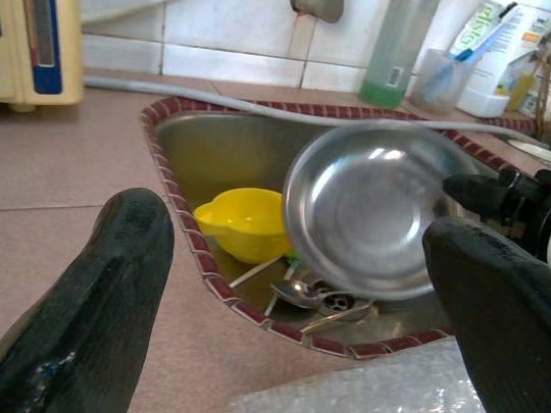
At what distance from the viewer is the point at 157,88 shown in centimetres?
41.4

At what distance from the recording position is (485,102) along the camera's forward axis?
2.059 feet

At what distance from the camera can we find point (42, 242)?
0.692 feet

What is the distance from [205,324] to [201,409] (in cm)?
4.2

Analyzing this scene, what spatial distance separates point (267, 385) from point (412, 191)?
0.23 meters

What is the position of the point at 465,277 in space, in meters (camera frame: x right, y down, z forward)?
(0.039, 0.015, 0.085)

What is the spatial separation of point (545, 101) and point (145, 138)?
2.040 feet

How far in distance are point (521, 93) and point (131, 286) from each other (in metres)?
0.75

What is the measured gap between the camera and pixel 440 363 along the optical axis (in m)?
0.15

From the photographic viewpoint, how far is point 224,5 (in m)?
0.47

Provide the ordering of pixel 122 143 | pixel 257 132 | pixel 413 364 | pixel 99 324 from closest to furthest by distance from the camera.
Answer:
1. pixel 99 324
2. pixel 413 364
3. pixel 122 143
4. pixel 257 132

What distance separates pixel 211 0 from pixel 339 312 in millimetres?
375

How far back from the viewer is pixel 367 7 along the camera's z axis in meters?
0.55

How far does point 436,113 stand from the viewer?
604 millimetres

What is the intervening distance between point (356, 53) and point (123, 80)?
1.093 ft

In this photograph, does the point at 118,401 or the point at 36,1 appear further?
the point at 36,1

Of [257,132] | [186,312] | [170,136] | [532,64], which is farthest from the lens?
[532,64]

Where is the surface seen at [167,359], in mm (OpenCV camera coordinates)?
(-45, 64, 169)

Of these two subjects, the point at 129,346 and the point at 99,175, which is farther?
the point at 99,175

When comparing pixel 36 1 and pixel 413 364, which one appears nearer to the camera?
pixel 413 364

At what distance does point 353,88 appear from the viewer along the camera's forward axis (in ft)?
2.01

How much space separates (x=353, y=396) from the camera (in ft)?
0.44

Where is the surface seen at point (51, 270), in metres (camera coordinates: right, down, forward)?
(-0.108, 0.031, 0.196)
